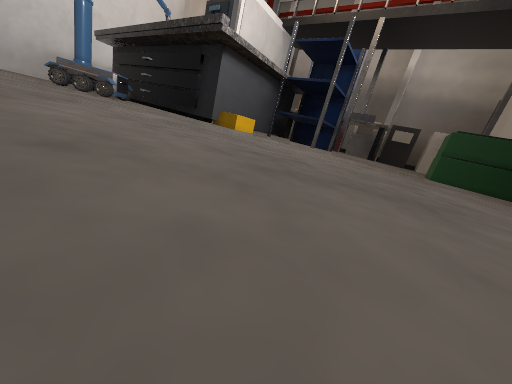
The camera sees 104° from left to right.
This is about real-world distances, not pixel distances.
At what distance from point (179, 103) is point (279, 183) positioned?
2.603m

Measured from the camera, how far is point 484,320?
11.2 cm

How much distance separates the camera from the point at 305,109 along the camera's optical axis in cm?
340.4

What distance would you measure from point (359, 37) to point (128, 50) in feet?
16.111

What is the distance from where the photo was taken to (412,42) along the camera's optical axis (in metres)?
4.436

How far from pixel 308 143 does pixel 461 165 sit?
2014 millimetres

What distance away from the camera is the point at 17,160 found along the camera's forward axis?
0.537ft

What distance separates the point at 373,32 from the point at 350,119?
187.8 centimetres

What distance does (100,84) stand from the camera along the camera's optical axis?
6.822 ft

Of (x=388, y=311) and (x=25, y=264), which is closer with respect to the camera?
(x=25, y=264)

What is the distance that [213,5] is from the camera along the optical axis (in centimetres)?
414.9

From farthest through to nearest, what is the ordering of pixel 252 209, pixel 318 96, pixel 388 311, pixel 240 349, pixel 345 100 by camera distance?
pixel 318 96 > pixel 345 100 > pixel 252 209 > pixel 388 311 > pixel 240 349

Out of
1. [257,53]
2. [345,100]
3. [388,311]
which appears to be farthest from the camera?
[345,100]

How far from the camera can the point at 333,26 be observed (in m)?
4.576

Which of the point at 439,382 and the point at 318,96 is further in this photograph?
the point at 318,96

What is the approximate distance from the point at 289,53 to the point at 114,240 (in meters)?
3.185

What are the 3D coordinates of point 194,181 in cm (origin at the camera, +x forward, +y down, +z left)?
(22.0, -1.1, 6.7)

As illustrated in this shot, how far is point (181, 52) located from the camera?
2410 mm

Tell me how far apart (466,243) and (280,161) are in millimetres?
396

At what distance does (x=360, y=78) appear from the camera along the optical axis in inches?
167.27

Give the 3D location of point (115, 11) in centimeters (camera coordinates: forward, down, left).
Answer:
(403.8, -360.6, 280.7)

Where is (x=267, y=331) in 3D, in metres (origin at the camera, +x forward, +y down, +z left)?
(0.075, 0.052, -0.004)

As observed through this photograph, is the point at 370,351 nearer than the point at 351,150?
Yes
